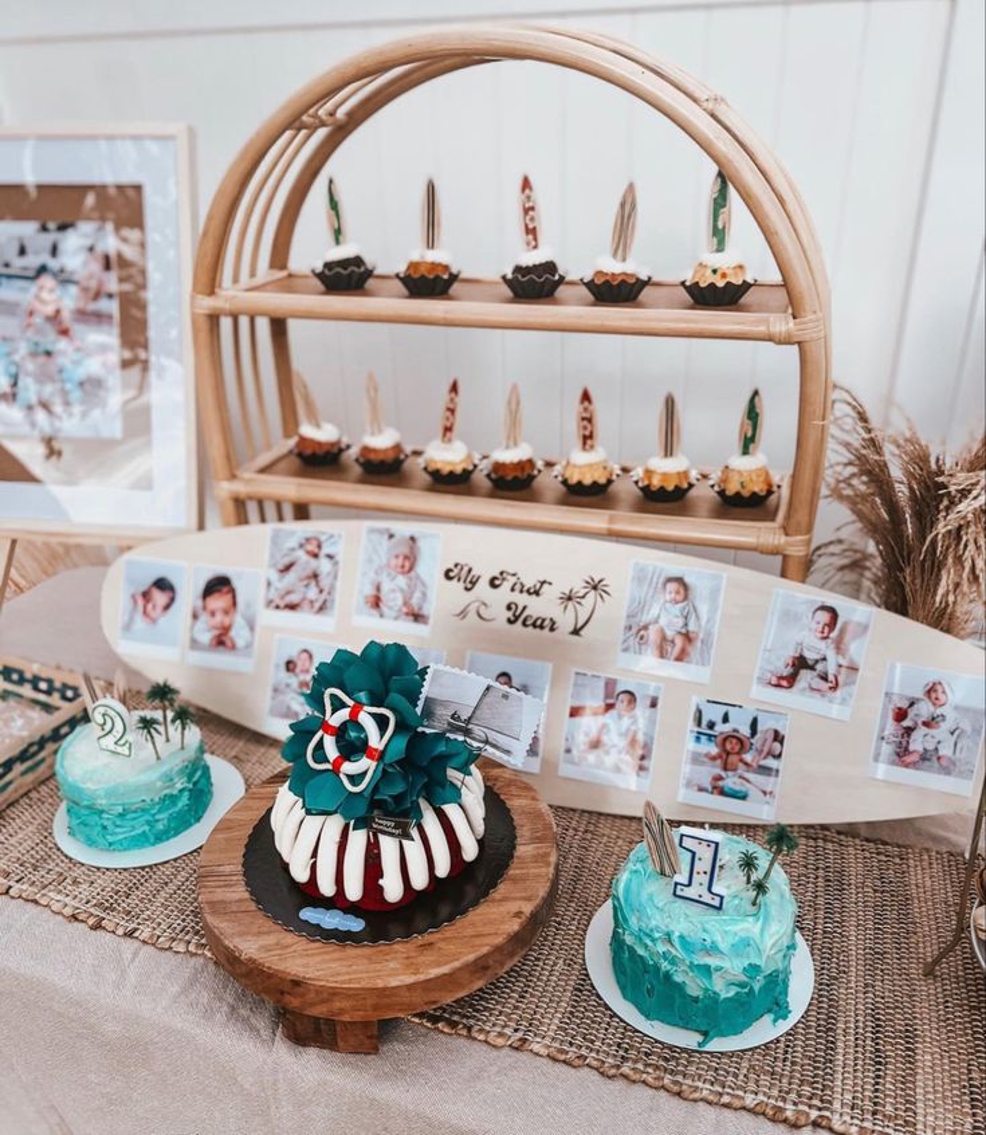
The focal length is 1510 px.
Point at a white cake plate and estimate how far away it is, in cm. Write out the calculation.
Position in the image: (671, 1032)
Edges: (585, 965), (800, 1018)
Span in pixels = √((800 - 585)² + (1018 - 965)²) = 221 px
Actual span ≈ 19.0 cm
Distance from the camera = focal length × actual span / span in pixels = 1510 × 19.0 / 221 = 129.8 cm
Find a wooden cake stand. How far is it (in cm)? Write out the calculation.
Position in the image: (381, 970)
Edges: (217, 957), (553, 903)
Span in pixels = √((553 - 217)² + (957 - 903)²) = 340 px
Actual span ≈ 27.8 cm
Distance from the camera = focal length × actual span / span in pixels = 1510 × 27.8 / 340 = 123.5 cm
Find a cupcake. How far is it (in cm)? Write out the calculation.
Position in the image: (719, 256)
Edges: (717, 306), (721, 171)
Span in pixels = √((721 - 717)² + (306 - 171)²) = 135 px
Actual span ≈ 12.8 cm
Distance from the camera = focal length × actual span / span in pixels = 1510 × 12.8 / 135 = 143.2 cm
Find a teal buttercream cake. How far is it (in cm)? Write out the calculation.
Position in the image: (702, 945)
Edges: (613, 915), (788, 974)
Span in pixels = √((788 - 613)² + (974 - 915)²) = 185 px
Actual span ≈ 15.1 cm
Distance from the camera = focal length × actual span / span in pixels = 1510 × 15.1 / 185 = 123.2 cm
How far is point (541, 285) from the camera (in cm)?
148.0
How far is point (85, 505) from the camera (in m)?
1.702
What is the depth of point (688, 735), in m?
1.486
